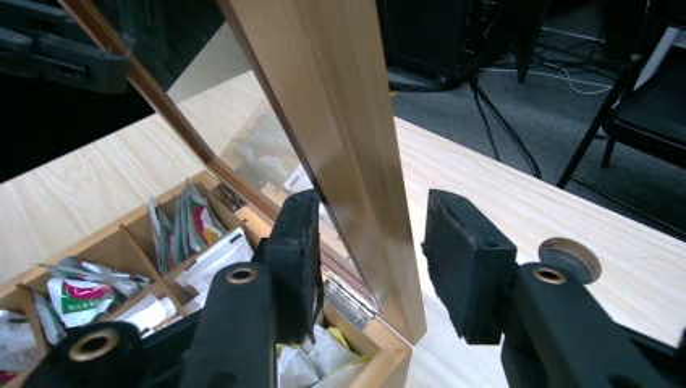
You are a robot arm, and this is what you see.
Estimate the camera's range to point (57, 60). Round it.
I'd say 0.2 m.

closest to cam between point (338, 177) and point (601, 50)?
It looks like point (338, 177) is nearer.

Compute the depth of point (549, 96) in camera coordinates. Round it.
The depth is 1.6 m.

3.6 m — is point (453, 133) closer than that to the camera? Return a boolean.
true

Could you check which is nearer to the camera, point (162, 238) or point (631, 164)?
Point (162, 238), I think.

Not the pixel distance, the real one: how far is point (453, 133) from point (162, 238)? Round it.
Roughly 1.4 m.

